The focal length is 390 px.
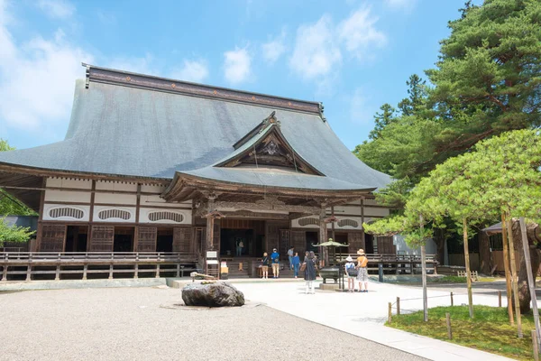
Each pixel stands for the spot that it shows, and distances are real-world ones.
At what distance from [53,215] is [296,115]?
62.5ft

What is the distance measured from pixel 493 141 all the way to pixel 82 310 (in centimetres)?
1012

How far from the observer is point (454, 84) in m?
14.9

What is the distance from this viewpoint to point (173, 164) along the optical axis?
2044 centimetres

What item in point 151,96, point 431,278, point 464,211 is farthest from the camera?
point 151,96

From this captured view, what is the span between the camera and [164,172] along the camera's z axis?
757 inches

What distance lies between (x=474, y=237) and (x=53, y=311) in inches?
1097

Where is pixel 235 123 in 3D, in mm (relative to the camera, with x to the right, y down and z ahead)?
(-2421, -3993, 27062)

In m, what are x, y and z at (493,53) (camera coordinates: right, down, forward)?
(8.72, -4.95, 15.16)

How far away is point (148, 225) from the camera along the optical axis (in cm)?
1931

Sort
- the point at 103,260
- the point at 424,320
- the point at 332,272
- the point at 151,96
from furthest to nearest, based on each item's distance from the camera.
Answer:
the point at 151,96 → the point at 103,260 → the point at 332,272 → the point at 424,320

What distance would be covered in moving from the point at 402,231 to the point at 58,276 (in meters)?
14.7

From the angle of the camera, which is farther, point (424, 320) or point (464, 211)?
point (424, 320)

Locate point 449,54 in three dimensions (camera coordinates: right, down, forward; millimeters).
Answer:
(7877, -5536, 17078)

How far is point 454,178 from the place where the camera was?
7090 millimetres

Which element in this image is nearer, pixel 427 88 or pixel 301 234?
pixel 427 88

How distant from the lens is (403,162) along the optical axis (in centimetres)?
1780

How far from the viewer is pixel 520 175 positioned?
5.48 metres

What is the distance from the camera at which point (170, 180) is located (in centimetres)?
1864

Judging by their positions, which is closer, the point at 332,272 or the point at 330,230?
the point at 332,272

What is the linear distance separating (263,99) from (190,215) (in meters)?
13.9

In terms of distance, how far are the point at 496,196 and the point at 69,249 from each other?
76.2ft

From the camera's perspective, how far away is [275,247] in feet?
70.4
